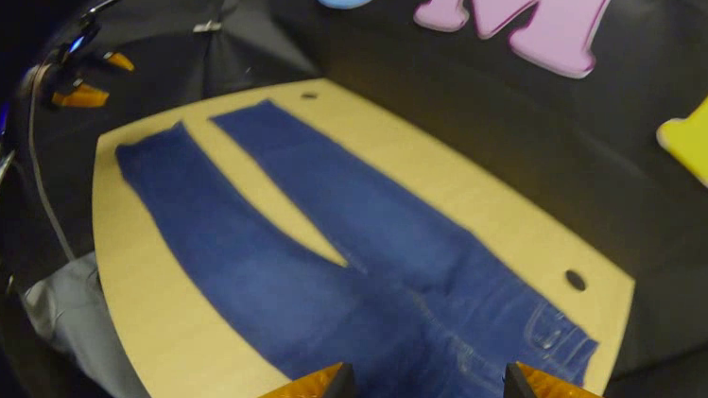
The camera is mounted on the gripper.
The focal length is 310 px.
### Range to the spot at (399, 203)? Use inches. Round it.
19 inches

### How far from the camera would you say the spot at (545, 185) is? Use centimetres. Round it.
48 centimetres

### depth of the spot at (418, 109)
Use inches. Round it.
24 inches

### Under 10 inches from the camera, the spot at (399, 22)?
No

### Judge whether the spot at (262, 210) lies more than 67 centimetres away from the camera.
No

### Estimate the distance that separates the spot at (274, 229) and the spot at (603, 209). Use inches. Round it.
21 inches

